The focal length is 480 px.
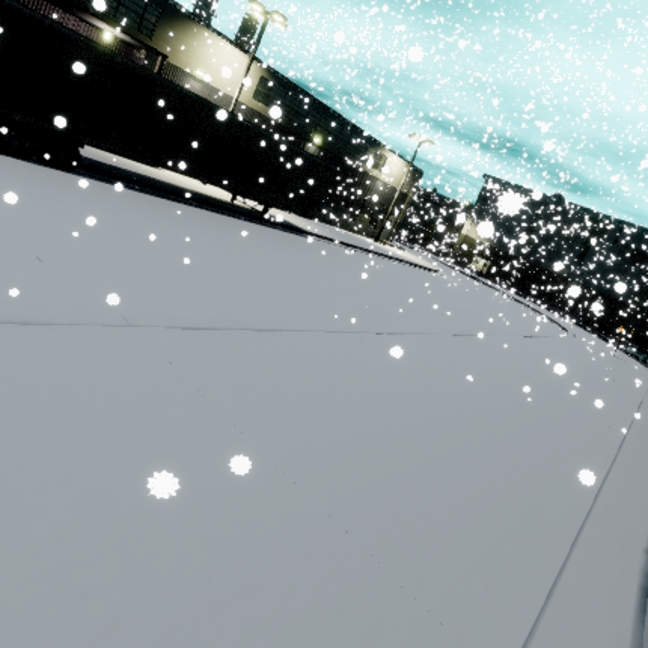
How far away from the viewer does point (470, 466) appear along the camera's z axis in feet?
20.7

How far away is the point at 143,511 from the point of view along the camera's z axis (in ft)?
11.5

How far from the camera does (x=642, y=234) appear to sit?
66.1 metres

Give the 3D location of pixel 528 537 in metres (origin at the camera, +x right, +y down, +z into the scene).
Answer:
(2.17, 2.22, 5.23)

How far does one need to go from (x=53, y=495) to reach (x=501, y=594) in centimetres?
352

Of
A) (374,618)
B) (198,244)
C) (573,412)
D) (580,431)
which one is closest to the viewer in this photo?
(374,618)

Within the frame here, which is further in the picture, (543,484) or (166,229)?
(166,229)

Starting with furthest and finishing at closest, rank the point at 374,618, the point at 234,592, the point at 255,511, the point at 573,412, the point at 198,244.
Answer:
the point at 198,244 → the point at 573,412 → the point at 255,511 → the point at 374,618 → the point at 234,592

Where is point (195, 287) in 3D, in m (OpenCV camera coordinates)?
(-2.48, -0.76, 9.46)

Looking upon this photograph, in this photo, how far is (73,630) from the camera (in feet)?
8.58

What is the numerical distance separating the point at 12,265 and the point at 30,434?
168 inches

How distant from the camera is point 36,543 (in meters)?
2.97

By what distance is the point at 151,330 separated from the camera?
617 cm

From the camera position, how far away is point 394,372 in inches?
341

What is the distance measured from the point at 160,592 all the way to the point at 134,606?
16cm

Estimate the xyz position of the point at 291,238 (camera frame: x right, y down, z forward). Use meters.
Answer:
(-1.45, -3.99, 21.96)

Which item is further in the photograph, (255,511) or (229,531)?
(255,511)

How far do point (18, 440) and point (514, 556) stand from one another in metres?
4.40

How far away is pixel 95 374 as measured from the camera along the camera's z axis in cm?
477

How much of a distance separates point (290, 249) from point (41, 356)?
1462cm

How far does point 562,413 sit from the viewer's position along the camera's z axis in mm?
10965

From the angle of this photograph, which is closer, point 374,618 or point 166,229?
point 374,618

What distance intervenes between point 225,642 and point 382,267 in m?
24.3
